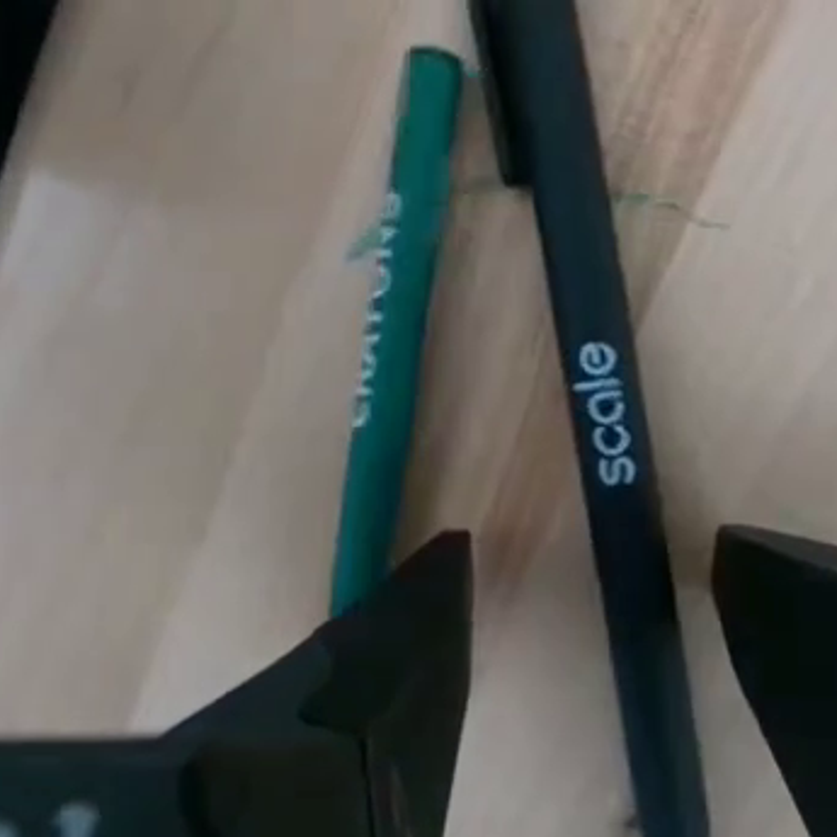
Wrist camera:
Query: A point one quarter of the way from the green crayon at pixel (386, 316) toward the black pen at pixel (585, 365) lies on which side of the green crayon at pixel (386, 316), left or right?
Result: right
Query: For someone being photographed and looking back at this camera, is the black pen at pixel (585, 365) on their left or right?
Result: left
